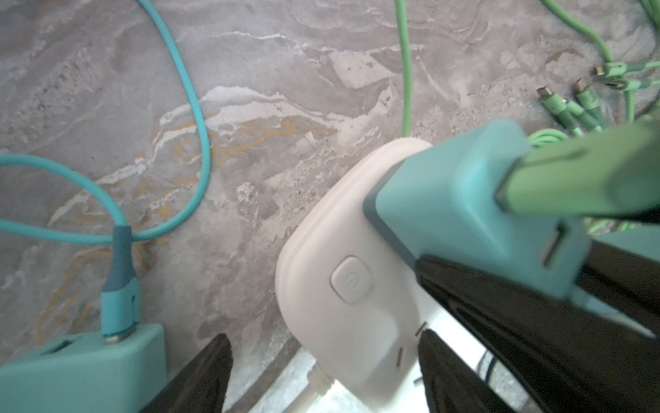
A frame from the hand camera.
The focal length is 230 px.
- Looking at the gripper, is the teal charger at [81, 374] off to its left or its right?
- Easy: left.
